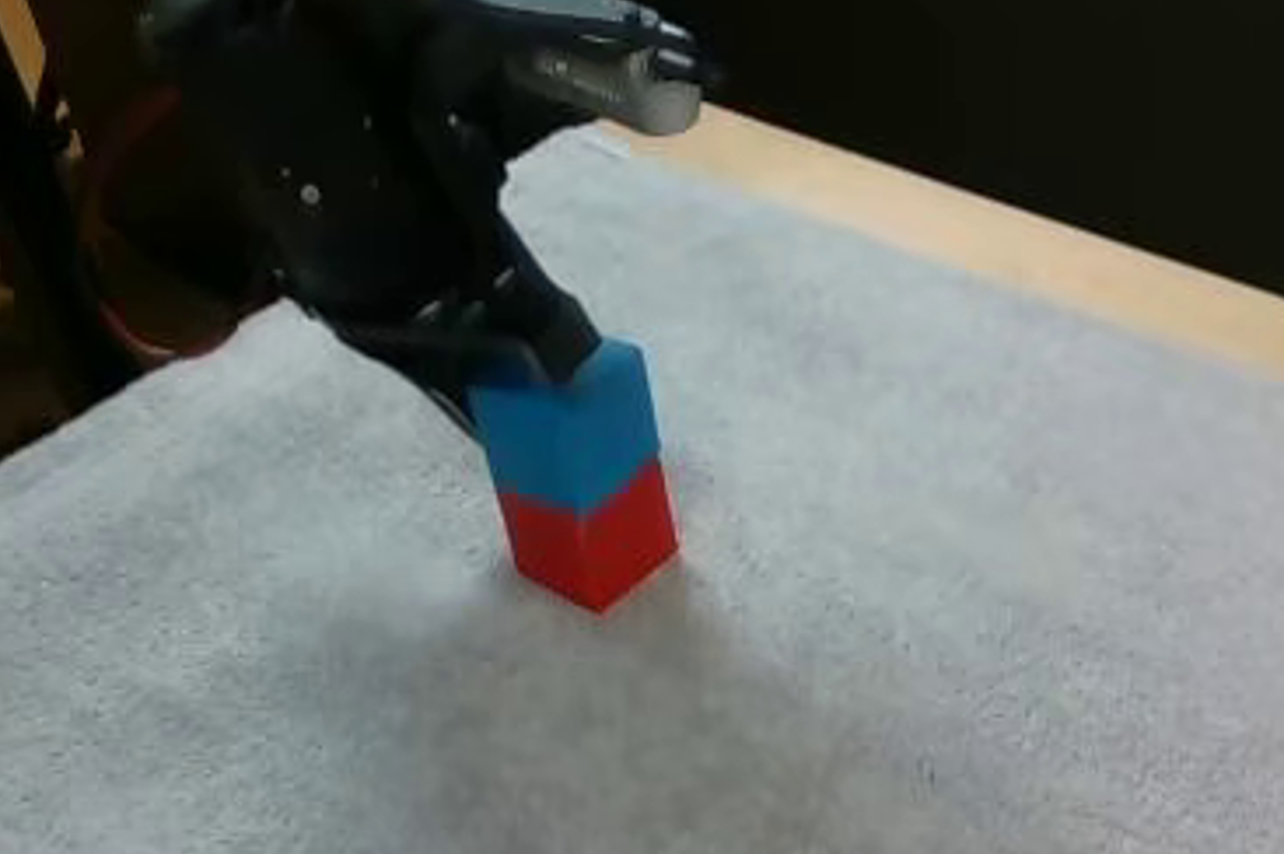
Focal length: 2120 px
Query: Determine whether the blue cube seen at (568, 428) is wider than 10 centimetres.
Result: no
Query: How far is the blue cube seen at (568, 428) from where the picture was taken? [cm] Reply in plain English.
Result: That's 62.9 centimetres.
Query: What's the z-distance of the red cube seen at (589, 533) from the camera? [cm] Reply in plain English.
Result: The depth is 65.7 centimetres.
